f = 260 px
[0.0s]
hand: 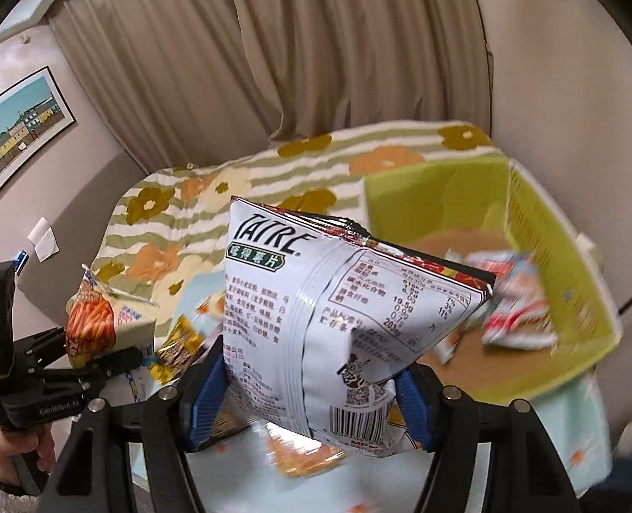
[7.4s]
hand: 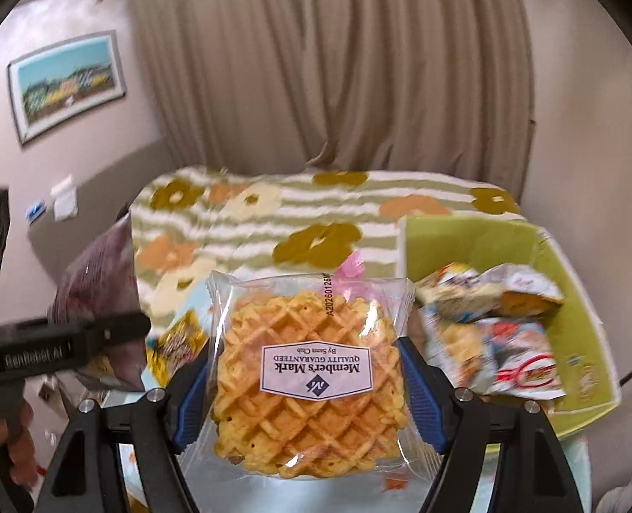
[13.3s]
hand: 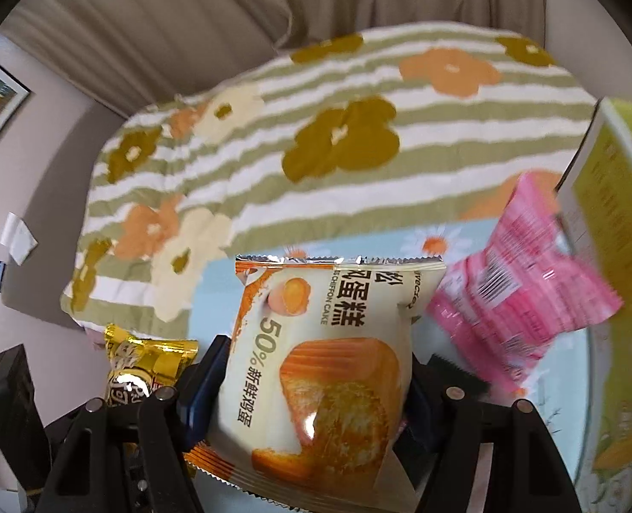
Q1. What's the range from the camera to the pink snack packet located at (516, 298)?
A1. 11.4 cm.

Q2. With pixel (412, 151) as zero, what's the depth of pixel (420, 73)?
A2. By about 7.7 cm.

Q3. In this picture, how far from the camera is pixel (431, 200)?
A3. The depth is 41.6 cm.

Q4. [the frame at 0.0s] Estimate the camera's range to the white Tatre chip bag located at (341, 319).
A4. Looks like 7.6 cm.

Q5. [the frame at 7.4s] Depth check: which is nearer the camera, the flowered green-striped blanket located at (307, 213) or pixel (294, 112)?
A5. I'd say the flowered green-striped blanket located at (307, 213).

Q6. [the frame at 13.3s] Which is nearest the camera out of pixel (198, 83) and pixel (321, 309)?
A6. The closer one is pixel (321, 309).

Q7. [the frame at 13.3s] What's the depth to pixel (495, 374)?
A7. About 14.2 cm from the camera.

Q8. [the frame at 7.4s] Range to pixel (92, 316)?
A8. Its depth is about 10.9 cm.

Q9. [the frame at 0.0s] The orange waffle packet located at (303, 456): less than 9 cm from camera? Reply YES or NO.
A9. NO

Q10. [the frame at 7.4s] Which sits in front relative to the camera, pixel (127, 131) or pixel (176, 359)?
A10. Pixel (176, 359) sits closer.

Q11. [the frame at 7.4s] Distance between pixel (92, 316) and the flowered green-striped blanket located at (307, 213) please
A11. Around 98.0 cm.

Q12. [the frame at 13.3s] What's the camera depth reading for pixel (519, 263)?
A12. It's 11.4 cm away.

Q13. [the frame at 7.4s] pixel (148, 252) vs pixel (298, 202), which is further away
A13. Looks like pixel (298, 202).

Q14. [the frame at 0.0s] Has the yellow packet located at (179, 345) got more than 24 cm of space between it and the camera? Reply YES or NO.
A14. YES

